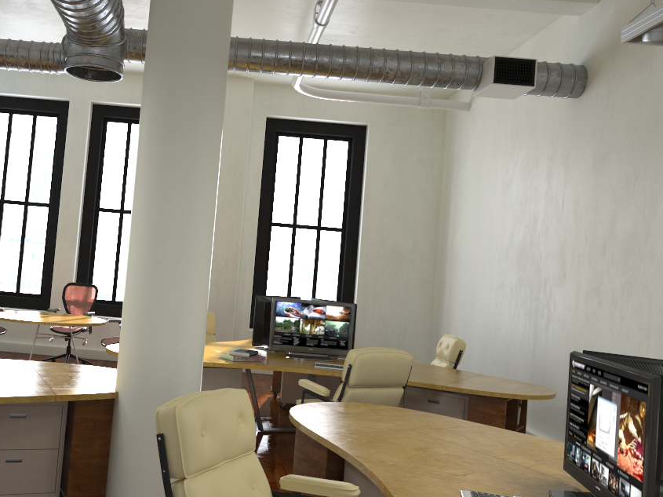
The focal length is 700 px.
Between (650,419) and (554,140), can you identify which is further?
(554,140)

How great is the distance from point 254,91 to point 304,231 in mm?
8406

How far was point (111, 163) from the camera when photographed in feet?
54.2

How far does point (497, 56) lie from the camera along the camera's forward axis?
670 centimetres

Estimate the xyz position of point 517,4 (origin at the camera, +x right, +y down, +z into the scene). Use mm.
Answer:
(1751, -2348, 7065)

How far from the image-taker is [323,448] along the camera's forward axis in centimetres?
379

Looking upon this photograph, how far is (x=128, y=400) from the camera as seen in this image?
3.91 m

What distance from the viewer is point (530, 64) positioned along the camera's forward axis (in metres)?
6.83

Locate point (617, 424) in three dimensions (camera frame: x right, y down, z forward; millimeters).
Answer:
(979, 611, 2661)

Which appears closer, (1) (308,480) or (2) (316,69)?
(1) (308,480)

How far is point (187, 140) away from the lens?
3974 millimetres

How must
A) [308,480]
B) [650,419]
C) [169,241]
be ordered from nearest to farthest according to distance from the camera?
1. [650,419]
2. [308,480]
3. [169,241]

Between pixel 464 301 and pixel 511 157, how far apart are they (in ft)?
6.99

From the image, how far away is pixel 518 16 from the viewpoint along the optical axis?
7755 millimetres

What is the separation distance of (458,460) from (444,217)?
773 cm

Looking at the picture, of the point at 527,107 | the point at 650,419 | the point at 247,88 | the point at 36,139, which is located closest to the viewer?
the point at 650,419

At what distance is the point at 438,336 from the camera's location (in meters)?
10.7

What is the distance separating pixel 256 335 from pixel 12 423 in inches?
129

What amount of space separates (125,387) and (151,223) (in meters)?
0.97

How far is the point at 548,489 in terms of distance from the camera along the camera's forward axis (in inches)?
119

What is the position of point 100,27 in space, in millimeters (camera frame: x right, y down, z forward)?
(-1829, -1768, 5313)

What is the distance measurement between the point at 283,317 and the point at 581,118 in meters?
3.42

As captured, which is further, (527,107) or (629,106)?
(527,107)
